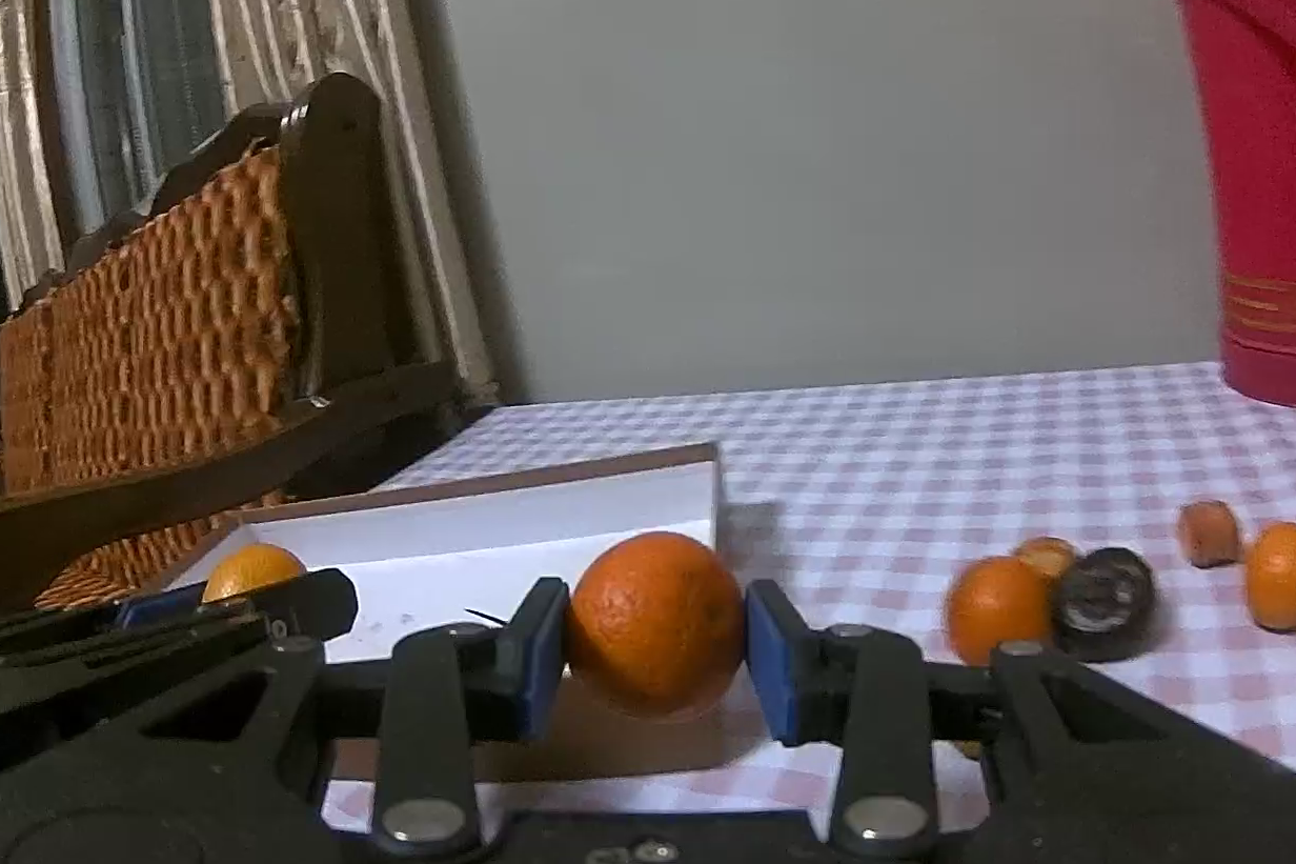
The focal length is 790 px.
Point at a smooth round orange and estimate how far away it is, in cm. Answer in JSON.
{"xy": [655, 624], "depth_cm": 12.4}
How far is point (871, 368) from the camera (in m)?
0.643
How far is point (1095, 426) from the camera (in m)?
0.425
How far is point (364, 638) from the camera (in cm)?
36.5
